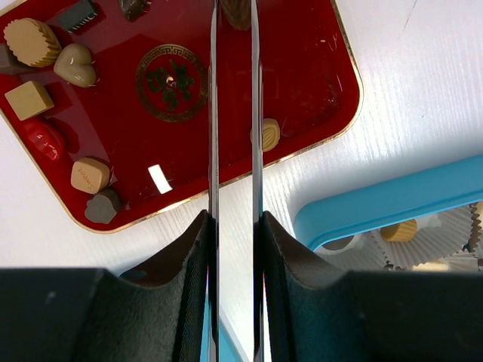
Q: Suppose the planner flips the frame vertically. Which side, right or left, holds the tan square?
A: Left
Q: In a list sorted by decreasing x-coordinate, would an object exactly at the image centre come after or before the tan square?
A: Before
